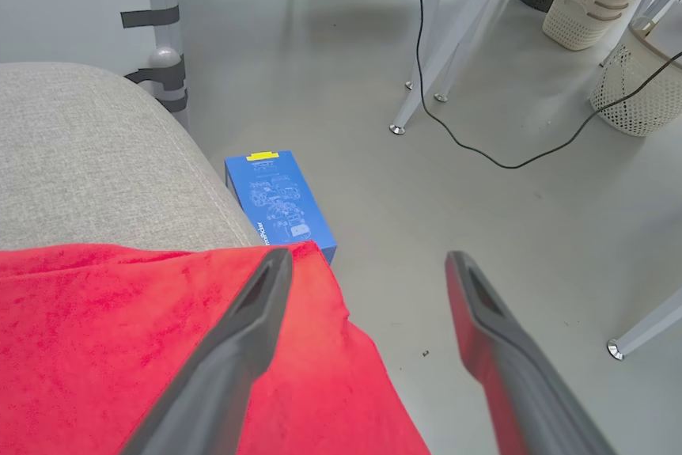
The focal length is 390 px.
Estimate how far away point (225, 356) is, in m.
0.079
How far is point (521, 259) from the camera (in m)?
1.204
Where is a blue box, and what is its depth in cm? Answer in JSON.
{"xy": [265, 181], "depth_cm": 81.6}
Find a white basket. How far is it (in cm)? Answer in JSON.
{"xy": [574, 27], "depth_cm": 219.1}
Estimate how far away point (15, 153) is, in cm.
24.9
